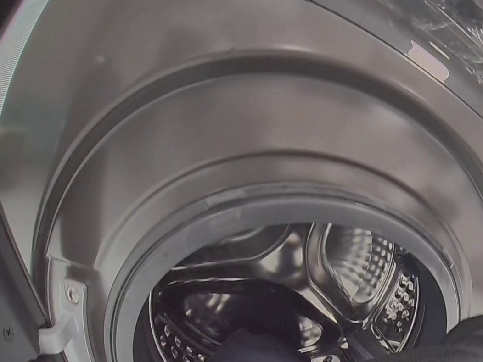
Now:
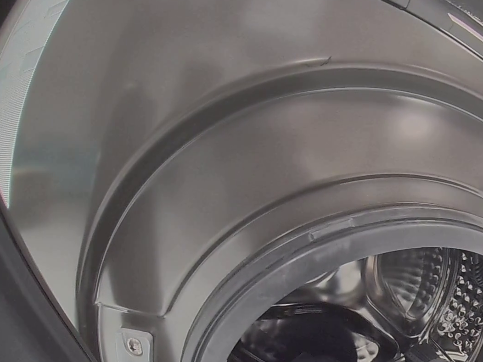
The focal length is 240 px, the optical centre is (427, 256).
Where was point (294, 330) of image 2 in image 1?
[237, 307]
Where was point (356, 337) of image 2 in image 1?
[301, 319]
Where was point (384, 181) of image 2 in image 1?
[283, 159]
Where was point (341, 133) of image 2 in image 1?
[245, 114]
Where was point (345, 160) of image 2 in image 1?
[248, 139]
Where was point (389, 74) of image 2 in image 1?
[293, 60]
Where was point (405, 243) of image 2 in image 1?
[299, 218]
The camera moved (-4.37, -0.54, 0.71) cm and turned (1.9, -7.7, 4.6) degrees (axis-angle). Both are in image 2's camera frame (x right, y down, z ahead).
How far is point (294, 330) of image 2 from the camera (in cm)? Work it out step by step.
In image 1: (237, 307)
Lens distortion: too large to triangulate
Estimated depth: about 40.2 cm
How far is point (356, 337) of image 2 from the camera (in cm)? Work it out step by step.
In image 1: (301, 319)
Lens distortion: too large to triangulate
Estimated depth: about 46.7 cm
